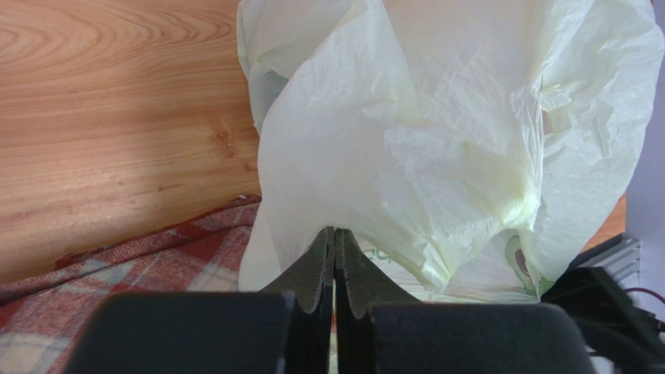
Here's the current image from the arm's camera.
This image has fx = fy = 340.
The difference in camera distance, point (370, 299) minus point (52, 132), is -17.3cm.
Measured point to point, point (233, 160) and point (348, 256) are 23.4cm apart.
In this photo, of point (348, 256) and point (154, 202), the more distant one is point (154, 202).
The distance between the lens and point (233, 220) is 28.2cm.
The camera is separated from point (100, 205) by 26.7cm.
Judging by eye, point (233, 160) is 31.3cm from the camera.
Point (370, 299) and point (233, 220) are 22.7cm apart.
